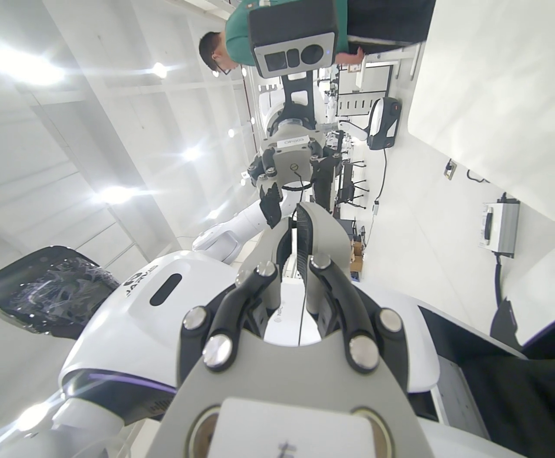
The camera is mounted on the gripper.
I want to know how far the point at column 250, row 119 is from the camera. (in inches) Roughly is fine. 256in
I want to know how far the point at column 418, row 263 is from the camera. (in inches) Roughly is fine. 74in
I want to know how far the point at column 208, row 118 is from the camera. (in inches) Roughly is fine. 196in
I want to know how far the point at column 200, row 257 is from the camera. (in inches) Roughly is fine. 18in
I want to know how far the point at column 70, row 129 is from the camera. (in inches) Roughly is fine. 113in
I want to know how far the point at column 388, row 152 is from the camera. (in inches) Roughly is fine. 120in
